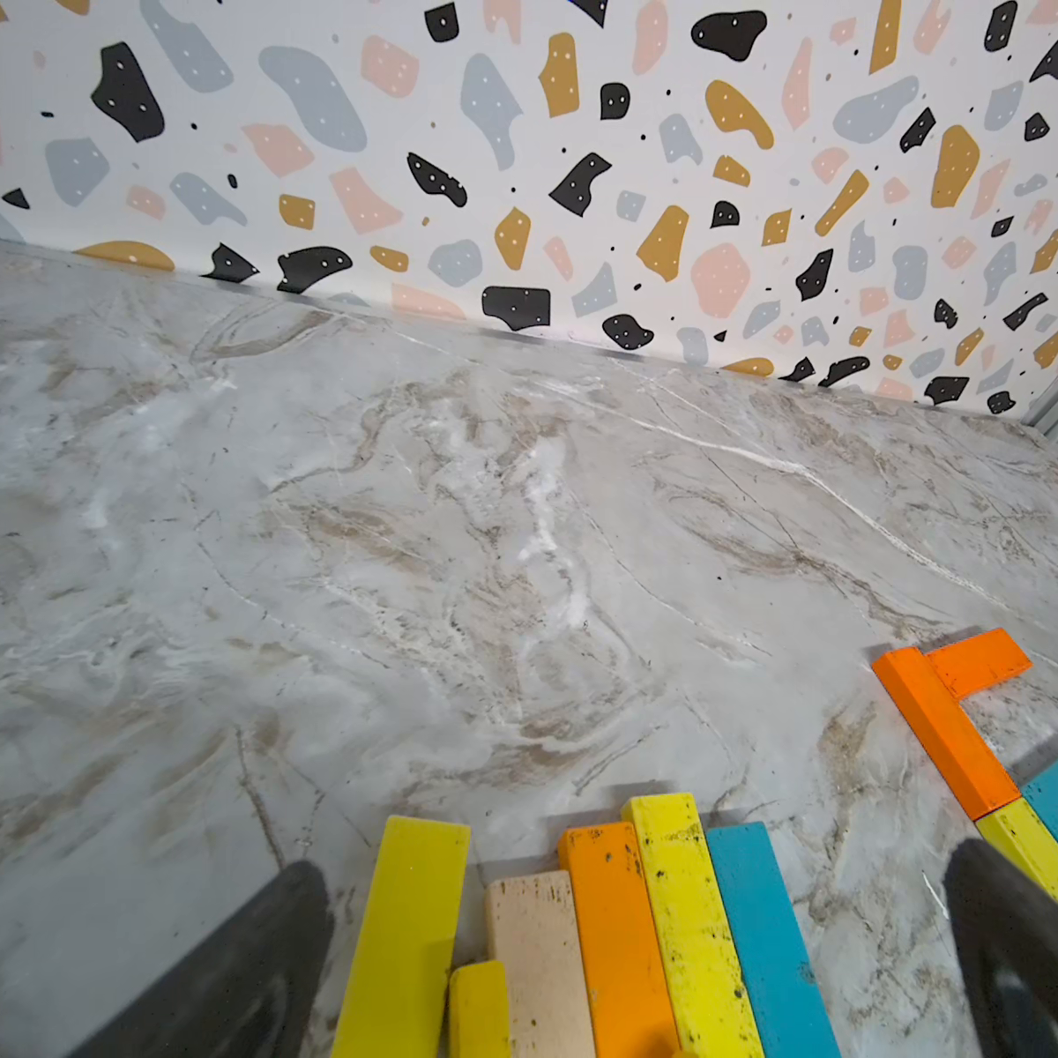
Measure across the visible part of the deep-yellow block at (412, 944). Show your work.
True size ≈ 2.9 cm
Edges: (361, 933), (451, 953)
Size in the image = √((451 − 361)² + (953 − 933)²) = 92 px
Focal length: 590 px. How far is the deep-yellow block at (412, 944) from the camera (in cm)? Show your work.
Depth = focal length × true size / size in the image = 590 × 2.9 / 92 = 18.6 cm
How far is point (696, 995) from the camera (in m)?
0.205
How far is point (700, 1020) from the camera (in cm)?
20.1
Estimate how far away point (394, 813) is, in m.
0.224
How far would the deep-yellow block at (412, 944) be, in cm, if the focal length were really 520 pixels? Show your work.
Depth = focal length × true size / size in the image = 520 × 2.9 / 92 = 16.4 cm
